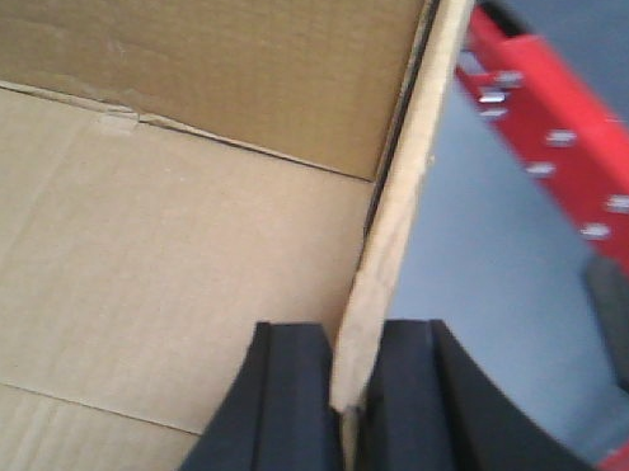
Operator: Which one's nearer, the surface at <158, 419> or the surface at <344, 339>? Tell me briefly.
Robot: Going with the surface at <344, 339>.
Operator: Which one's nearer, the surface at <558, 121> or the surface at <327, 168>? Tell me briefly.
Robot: Going with the surface at <327, 168>.
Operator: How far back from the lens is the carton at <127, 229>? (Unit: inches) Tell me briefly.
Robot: 12.1 in from the camera.
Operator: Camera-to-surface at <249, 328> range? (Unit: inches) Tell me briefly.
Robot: It's 11.2 in away.
